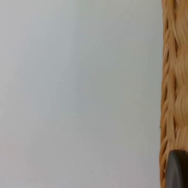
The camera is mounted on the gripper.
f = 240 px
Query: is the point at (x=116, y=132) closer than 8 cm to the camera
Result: No
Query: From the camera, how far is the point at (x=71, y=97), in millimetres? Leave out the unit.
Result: 188
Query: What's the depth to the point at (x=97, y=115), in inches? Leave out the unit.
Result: 7.5
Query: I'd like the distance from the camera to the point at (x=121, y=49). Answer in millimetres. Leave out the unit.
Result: 203
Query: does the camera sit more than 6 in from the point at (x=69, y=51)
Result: Yes
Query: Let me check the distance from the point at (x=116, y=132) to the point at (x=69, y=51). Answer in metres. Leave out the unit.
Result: 0.074
